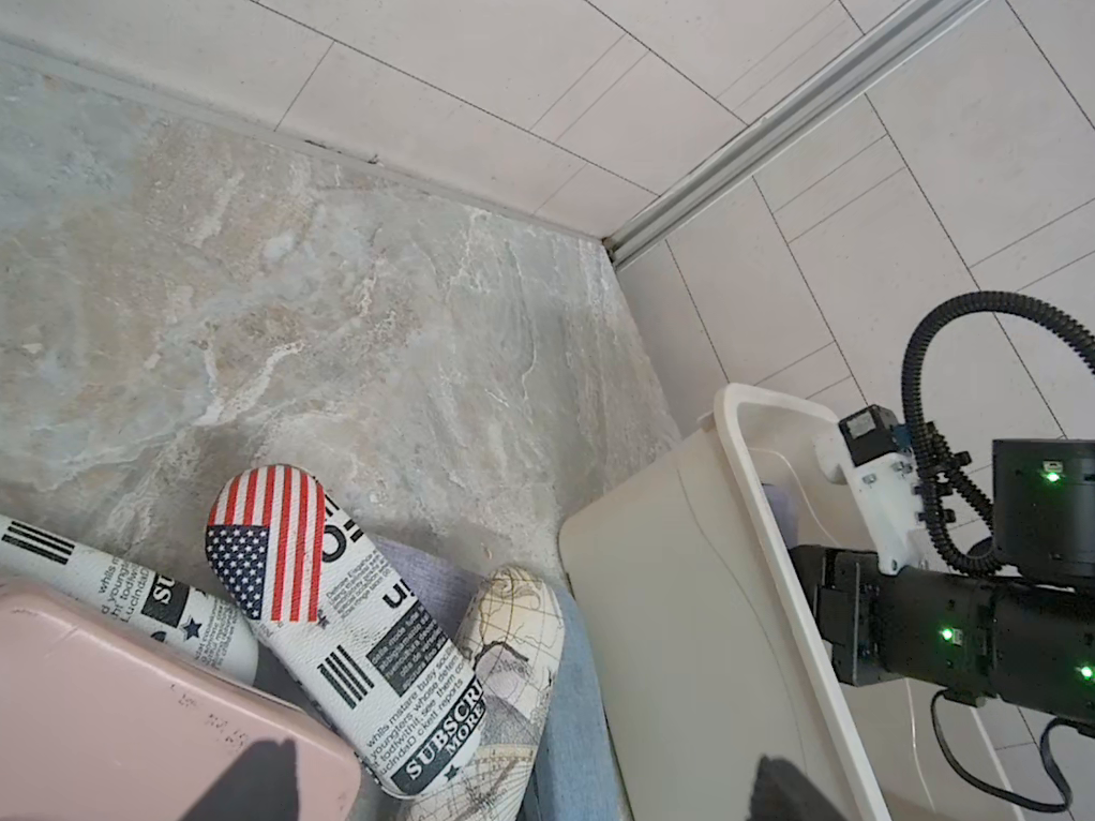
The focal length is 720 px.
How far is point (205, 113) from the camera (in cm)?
47.1
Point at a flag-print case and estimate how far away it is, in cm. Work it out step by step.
Position in the image: (310, 570)
Edges: (228, 484), (462, 768)
Size in the image = √((462 - 228)² + (768 - 484)²) = 368 px
True size ≈ 16.1 cm
Depth = focal length × true size / size in the image = 720 × 16.1 / 368 = 31.5 cm
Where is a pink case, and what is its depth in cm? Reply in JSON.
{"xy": [88, 717], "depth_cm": 24.4}
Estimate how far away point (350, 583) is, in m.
0.331
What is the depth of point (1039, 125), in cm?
60.9
